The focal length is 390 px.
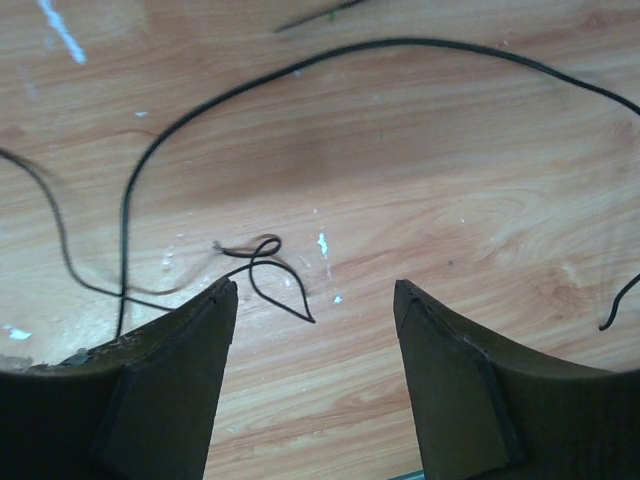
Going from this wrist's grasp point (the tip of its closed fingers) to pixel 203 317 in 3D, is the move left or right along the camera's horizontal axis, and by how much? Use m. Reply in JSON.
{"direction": "left", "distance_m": 0.025}

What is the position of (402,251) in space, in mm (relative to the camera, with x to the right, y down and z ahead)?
(45, 7, 207)

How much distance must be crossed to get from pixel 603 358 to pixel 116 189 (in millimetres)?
309

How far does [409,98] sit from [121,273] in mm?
161

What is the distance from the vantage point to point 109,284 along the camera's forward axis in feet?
0.623

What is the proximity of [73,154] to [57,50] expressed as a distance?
4.1 cm

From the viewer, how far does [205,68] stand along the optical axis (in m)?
0.164

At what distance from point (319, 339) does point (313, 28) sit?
0.510 ft

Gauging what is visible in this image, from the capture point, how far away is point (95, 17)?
15.2cm

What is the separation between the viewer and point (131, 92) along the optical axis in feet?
0.535

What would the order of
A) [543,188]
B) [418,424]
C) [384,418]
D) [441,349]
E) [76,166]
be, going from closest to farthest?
1. [441,349]
2. [418,424]
3. [76,166]
4. [543,188]
5. [384,418]

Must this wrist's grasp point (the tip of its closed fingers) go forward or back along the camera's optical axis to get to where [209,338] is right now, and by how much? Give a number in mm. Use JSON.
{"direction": "back", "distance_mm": 35}

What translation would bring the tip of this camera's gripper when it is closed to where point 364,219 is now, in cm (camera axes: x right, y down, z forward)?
(3.0, -2.9, 4.9)

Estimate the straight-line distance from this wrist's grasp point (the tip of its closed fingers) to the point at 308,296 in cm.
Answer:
6.0

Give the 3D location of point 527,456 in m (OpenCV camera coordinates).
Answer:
(0.033, 0.035, 0.061)

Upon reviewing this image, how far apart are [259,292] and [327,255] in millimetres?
40

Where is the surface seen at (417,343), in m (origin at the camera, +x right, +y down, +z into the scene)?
(0.030, 0.032, 0.117)

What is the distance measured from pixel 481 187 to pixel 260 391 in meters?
0.166

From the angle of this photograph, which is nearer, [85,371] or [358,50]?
[85,371]

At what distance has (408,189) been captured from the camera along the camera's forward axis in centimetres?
19.5

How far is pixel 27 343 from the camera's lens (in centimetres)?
19.4

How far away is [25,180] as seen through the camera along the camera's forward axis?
0.169 meters

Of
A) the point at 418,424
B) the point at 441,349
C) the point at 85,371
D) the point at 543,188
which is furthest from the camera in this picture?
the point at 543,188

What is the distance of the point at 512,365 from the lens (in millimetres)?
71

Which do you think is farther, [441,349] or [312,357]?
[312,357]

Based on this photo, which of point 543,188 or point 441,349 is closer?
point 441,349

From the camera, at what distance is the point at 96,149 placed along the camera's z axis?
16.9 centimetres
